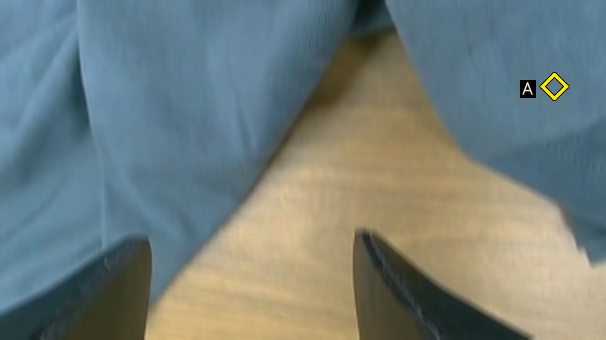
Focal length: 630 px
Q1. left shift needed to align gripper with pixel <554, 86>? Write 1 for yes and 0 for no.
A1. 0

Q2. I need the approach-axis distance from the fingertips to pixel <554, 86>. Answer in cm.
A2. 4.2

